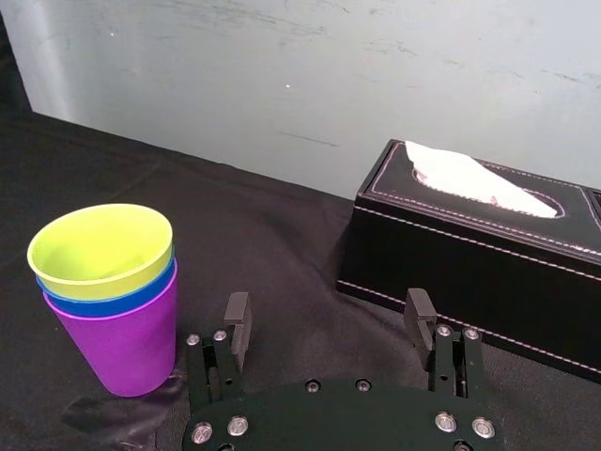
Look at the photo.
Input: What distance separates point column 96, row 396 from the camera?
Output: 21.9 centimeters.
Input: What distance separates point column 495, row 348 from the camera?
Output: 28.2 centimeters.
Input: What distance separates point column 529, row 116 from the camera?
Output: 55.2 centimeters.
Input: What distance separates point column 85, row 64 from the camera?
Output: 81.7 centimeters.
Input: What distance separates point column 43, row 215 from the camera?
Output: 35.7 centimeters.
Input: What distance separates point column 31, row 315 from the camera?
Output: 26.2 centimeters.
